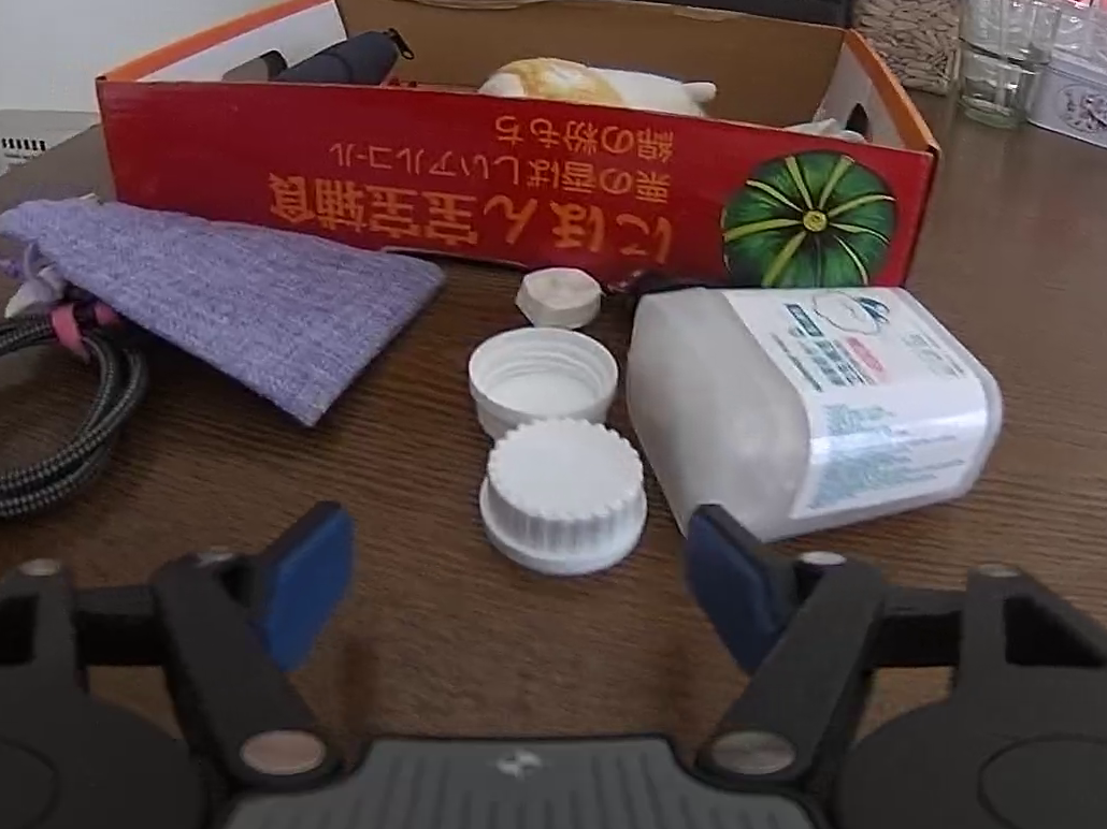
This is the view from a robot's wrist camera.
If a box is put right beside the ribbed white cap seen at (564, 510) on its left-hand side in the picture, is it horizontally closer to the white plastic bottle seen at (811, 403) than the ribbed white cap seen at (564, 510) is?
no

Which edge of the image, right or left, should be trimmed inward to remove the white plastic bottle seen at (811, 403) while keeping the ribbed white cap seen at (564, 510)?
right

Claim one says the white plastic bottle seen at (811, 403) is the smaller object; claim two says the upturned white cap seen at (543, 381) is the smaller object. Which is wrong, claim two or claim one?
claim one

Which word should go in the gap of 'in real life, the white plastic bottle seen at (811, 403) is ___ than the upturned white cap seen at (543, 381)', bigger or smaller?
bigger

